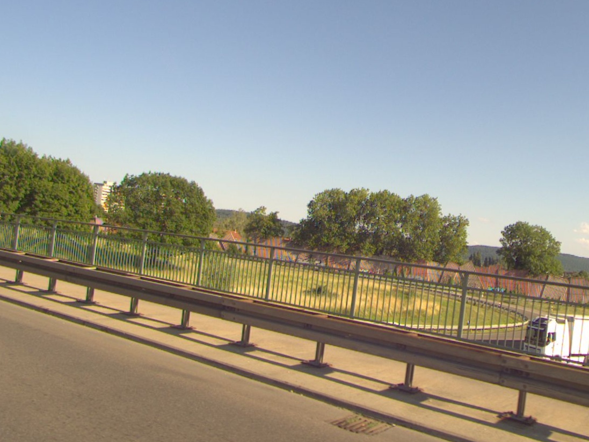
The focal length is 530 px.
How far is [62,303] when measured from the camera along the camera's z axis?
10253 millimetres

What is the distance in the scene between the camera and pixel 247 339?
7.68 meters

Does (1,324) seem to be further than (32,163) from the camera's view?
No

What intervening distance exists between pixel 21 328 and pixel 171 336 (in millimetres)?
2003

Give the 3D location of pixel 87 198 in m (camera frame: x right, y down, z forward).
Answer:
(-30.10, -2.87, 85.58)

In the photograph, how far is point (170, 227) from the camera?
273ft

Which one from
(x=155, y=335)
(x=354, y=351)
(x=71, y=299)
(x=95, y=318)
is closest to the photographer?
(x=354, y=351)

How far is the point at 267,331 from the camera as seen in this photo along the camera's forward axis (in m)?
6.91

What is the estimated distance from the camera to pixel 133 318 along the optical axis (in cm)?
931

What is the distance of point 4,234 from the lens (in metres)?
20.4

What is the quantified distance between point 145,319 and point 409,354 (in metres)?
5.27

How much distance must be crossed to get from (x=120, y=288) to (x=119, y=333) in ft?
4.03

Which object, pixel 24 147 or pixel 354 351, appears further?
pixel 24 147

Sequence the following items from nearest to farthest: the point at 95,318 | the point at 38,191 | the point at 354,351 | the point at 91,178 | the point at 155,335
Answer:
the point at 354,351 < the point at 155,335 < the point at 95,318 < the point at 38,191 < the point at 91,178

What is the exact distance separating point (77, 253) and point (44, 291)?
5.73 meters

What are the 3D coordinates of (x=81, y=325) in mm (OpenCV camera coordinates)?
(-3153, 1535, 8557)

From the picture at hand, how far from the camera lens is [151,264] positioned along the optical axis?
48.4ft

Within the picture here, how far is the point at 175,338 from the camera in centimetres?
796

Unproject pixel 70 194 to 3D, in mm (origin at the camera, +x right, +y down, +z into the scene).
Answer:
(-32136, -3458, 84752)

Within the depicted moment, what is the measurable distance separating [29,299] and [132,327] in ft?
9.47

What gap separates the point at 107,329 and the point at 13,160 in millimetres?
79906

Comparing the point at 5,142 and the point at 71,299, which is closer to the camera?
the point at 71,299

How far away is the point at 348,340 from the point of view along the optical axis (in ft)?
20.1
